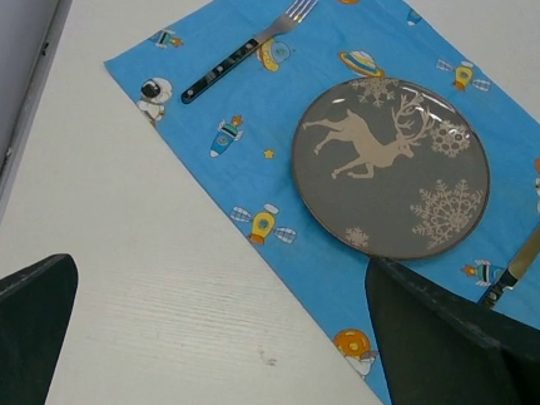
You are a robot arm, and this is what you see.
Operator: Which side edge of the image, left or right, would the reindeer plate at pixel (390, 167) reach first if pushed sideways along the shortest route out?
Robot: right
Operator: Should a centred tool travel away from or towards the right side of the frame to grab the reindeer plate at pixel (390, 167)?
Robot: towards
